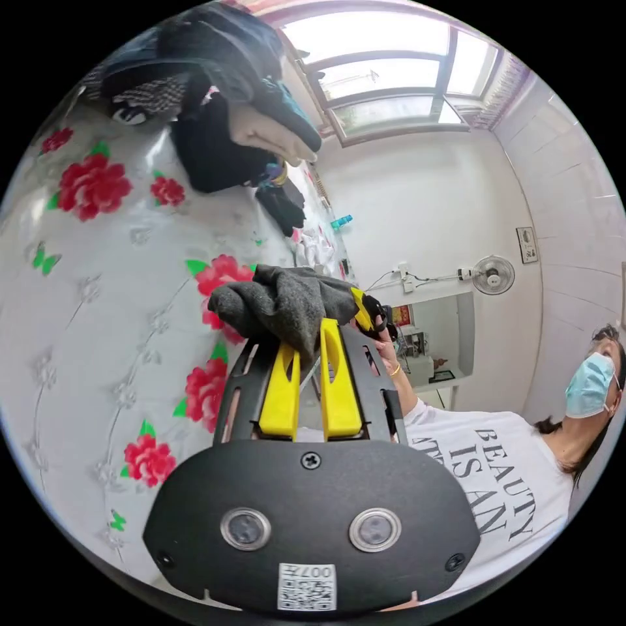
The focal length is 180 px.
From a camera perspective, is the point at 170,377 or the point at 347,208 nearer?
the point at 170,377

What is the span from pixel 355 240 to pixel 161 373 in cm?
208.0

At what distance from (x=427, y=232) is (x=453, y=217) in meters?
0.383

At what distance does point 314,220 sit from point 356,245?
2.762 ft

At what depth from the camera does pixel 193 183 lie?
0.292 meters

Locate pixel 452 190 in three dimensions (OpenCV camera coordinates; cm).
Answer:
(152.6, -141.0, 138.1)

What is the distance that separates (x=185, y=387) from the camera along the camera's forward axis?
0.225 m

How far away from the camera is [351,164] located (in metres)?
1.642

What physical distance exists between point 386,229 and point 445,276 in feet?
2.689

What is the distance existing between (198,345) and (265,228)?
0.457 m

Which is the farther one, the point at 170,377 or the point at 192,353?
the point at 192,353

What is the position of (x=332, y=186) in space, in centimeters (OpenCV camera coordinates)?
(19.7, -151.4, 180.9)

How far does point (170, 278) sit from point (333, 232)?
183.3cm

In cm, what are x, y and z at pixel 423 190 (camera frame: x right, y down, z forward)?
(118.1, -138.6, 150.1)

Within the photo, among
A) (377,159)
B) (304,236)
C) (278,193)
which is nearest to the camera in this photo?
(278,193)

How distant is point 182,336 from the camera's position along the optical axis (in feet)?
0.789

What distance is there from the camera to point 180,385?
0.217 meters

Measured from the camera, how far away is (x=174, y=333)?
0.753ft

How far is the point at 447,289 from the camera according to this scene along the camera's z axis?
1.694m

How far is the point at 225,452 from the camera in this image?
0.045 meters

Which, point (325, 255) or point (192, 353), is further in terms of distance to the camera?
point (325, 255)

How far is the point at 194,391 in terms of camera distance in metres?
0.238

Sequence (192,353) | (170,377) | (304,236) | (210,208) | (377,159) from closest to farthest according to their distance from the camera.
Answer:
(170,377), (192,353), (210,208), (304,236), (377,159)
